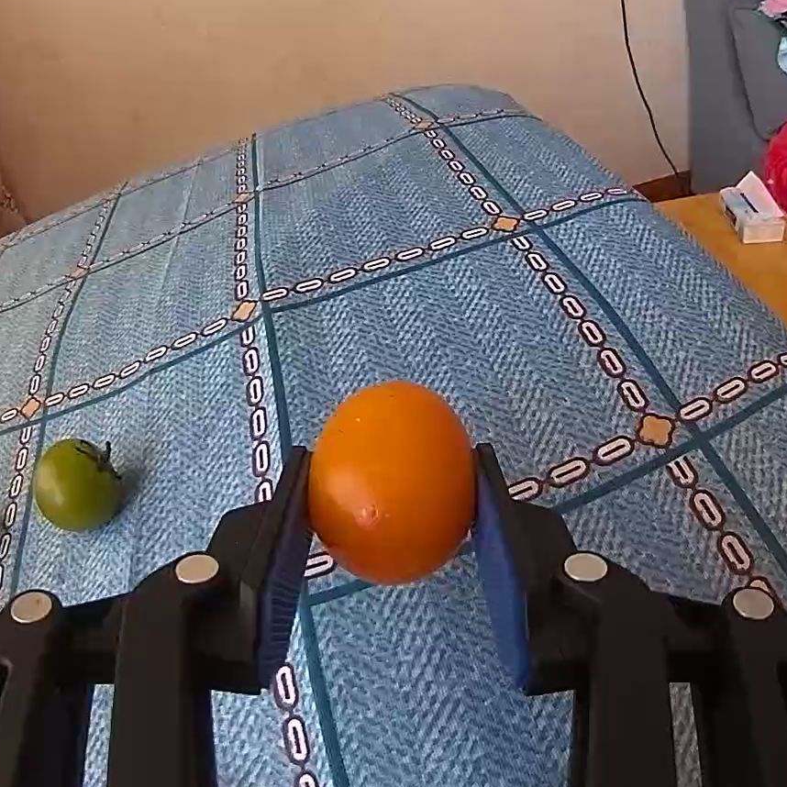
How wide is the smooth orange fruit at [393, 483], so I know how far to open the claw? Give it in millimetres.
About 33 millimetres across.
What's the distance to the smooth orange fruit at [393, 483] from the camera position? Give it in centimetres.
10 centimetres.
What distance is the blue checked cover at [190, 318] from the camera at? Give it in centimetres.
I'd estimate 26 centimetres.
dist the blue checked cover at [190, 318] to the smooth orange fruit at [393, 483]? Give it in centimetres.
I'd say 19 centimetres.
